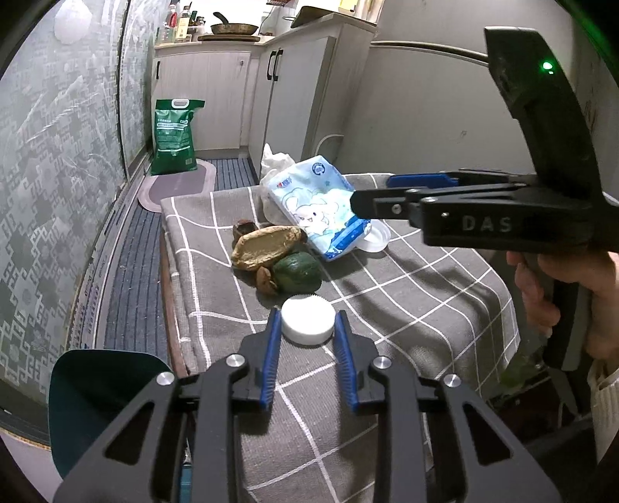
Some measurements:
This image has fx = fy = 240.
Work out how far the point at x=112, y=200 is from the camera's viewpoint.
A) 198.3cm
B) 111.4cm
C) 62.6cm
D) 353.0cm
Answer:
C
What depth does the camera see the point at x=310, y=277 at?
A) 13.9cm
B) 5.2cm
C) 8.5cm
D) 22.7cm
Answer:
A
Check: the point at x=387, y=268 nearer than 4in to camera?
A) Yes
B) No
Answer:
B
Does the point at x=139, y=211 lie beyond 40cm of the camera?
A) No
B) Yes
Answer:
B
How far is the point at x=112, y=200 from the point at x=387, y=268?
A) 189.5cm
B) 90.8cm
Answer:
B
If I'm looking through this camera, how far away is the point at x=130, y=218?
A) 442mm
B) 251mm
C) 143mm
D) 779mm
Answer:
D
